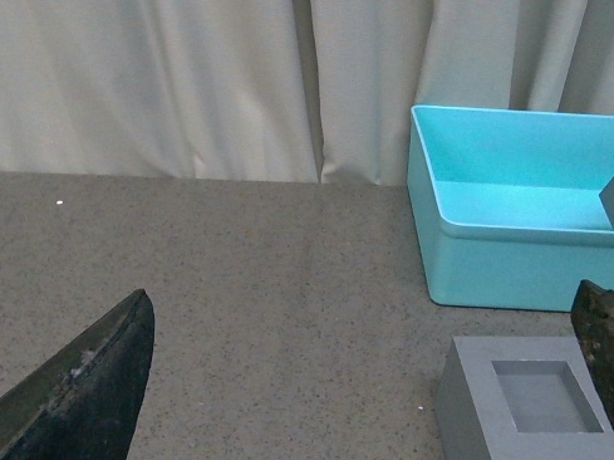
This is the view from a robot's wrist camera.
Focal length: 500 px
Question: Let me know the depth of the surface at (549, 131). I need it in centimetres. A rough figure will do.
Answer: Roughly 60 cm

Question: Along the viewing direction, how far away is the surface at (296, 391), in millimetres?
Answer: Roughly 391 mm

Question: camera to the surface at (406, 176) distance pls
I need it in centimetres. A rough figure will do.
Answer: Roughly 65 cm

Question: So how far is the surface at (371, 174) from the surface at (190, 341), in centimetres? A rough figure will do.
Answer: Roughly 32 cm

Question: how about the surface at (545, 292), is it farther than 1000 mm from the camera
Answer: No

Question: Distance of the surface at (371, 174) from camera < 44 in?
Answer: Yes

